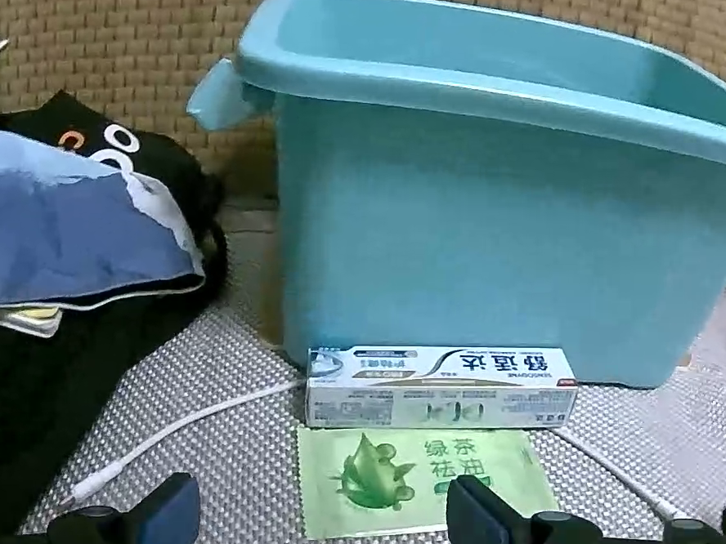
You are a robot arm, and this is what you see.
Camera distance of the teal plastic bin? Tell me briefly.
Maybe 218 mm.
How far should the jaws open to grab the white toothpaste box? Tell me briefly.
36 mm
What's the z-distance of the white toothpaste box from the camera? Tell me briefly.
It's about 259 mm away.
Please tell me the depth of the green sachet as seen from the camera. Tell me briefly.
245 mm or so.
